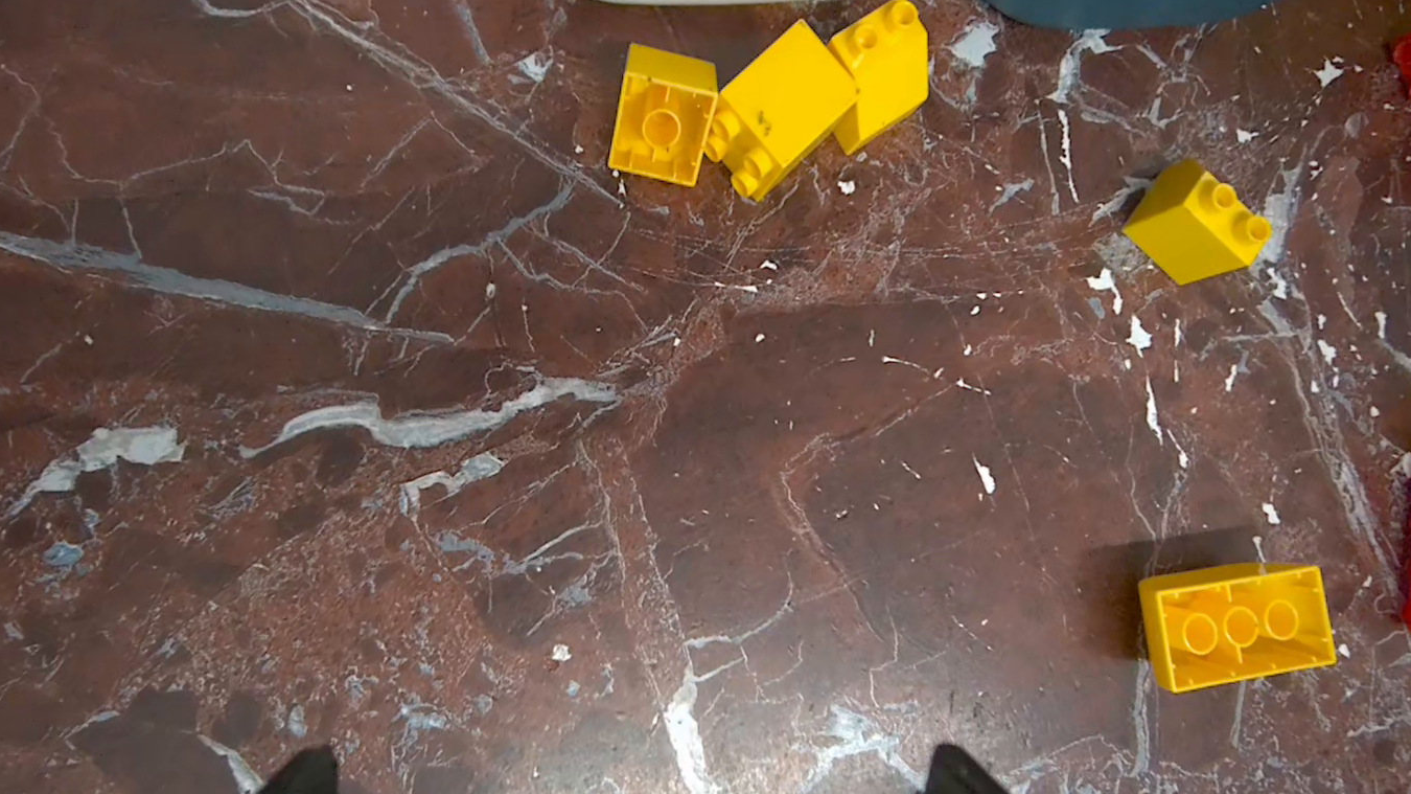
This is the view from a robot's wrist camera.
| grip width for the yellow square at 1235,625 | 4 centimeters |
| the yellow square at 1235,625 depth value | 25 centimeters |
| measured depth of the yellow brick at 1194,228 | 25 centimeters |
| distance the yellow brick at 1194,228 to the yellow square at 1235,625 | 13 centimeters |
